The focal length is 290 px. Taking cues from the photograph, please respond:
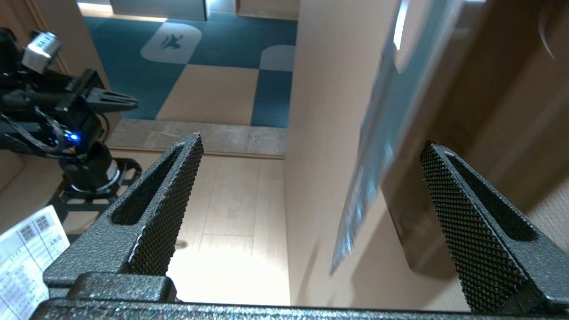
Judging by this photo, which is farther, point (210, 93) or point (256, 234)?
point (210, 93)

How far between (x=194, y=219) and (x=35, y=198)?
0.663 meters

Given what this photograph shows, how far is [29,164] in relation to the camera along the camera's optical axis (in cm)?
130.9

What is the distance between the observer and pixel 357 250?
29.7cm

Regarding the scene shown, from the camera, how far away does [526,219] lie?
82mm

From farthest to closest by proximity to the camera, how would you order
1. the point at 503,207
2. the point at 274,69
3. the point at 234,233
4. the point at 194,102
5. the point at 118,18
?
the point at 118,18 → the point at 274,69 → the point at 194,102 → the point at 234,233 → the point at 503,207

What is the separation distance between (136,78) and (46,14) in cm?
89.6

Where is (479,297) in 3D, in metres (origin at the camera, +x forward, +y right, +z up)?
(0.082, 0.056, -0.039)

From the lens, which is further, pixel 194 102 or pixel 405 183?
pixel 194 102

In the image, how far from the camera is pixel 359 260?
0.953ft

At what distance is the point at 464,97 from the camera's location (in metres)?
0.126

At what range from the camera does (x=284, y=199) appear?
1.240 m

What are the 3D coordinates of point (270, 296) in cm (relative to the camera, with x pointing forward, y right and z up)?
(96.3, -5.0, -45.1)

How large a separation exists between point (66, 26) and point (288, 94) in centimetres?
113.7

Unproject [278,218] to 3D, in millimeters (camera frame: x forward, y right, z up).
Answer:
(1194, -29, -232)

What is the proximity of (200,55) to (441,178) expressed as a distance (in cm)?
229.6

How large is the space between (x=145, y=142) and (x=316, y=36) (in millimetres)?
1158

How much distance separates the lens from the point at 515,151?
105 millimetres

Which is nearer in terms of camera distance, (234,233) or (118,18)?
(234,233)

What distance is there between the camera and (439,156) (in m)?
0.107

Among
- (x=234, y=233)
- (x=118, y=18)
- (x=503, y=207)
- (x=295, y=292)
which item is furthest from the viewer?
(x=118, y=18)

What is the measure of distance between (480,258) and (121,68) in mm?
2288

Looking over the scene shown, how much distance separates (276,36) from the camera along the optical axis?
248.0cm
